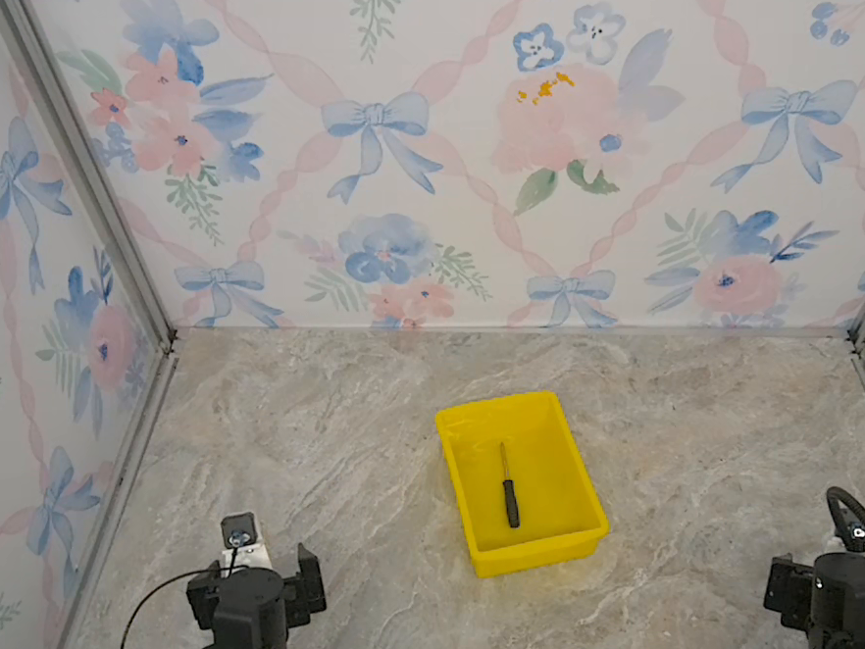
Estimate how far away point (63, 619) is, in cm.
96.8
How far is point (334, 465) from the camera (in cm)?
106.1
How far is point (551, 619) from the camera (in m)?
0.918
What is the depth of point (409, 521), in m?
1.007
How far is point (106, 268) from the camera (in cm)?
109.7
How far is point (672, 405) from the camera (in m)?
1.132
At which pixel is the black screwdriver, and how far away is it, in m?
(509, 483), 1.029 m
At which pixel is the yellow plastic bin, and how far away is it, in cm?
(563, 516), 98.8 cm
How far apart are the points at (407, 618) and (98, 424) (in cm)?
54.9
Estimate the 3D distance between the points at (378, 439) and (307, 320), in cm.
28.1
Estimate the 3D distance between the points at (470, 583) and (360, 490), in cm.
21.0
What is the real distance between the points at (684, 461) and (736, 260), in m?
0.337
